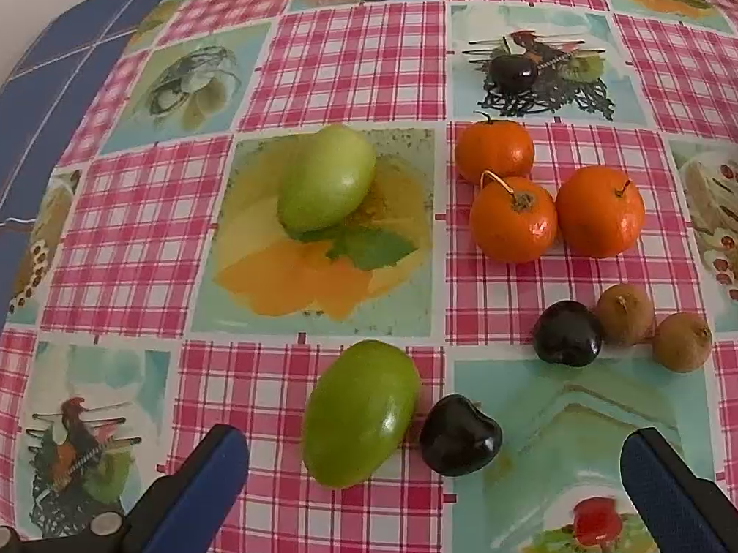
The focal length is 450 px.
Does the dark plum at x=460, y=434 have a width below 1.2 centimetres?
Options: Yes | No
=> No
How must the dark plum at x=460, y=434 translate in the camera frame (left/right, up/down, forward/back) to arrive where the green mango at x=362, y=422 is?
Options: right by 3 centimetres, up by 1 centimetre and back by 1 centimetre | left by 3 centimetres, up by 1 centimetre and back by 1 centimetre
=> left by 3 centimetres, up by 1 centimetre and back by 1 centimetre
